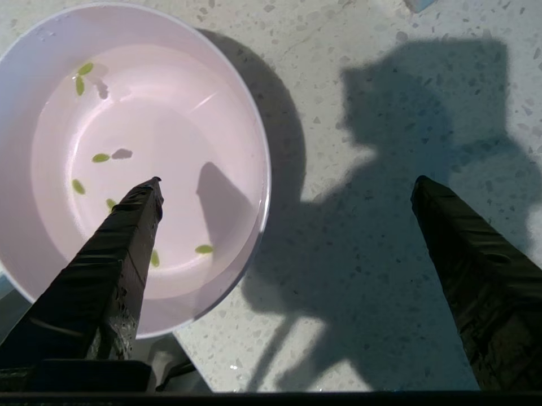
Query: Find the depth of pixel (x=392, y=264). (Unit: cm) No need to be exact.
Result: It's about 14 centimetres away.
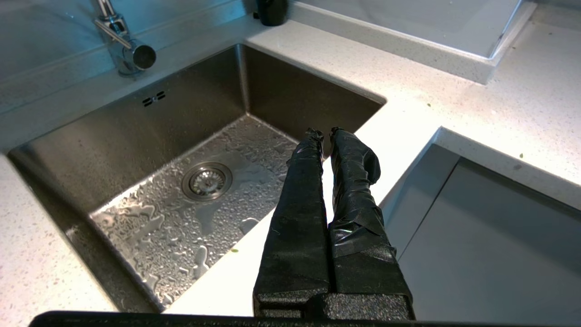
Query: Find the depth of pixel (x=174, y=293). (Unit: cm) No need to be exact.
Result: It's about 50 centimetres away.
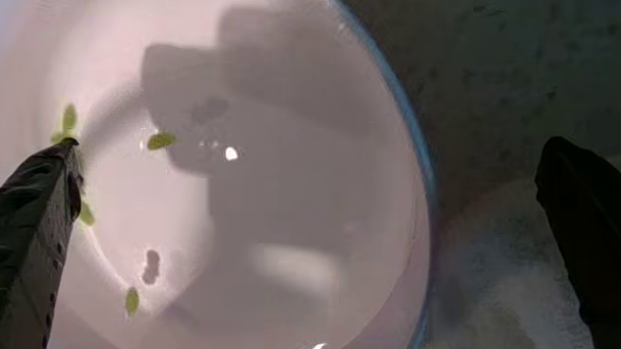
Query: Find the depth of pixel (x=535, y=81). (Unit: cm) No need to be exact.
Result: It's about 15 centimetres away.
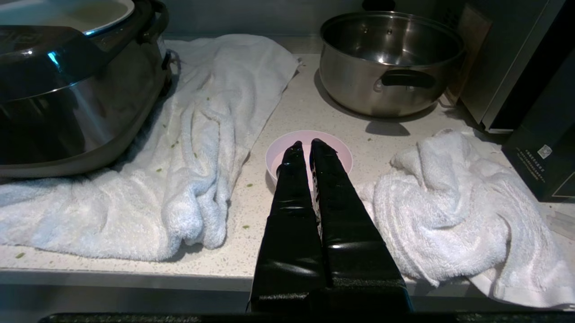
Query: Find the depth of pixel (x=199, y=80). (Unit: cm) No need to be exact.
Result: It's about 58 centimetres away.
